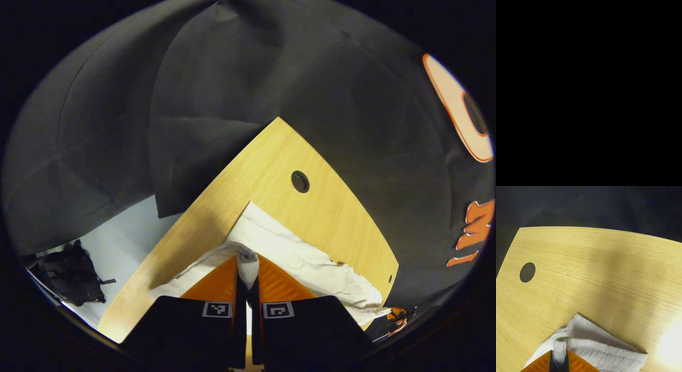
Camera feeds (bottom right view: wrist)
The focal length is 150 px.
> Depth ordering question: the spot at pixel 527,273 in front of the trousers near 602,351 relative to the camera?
nope
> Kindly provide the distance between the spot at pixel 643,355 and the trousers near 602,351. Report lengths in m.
0.059 m
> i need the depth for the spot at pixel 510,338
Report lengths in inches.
10.4 in
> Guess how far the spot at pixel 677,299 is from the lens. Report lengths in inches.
7.0 in
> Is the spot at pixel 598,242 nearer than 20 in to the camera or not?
yep
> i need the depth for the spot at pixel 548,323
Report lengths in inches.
9.6 in
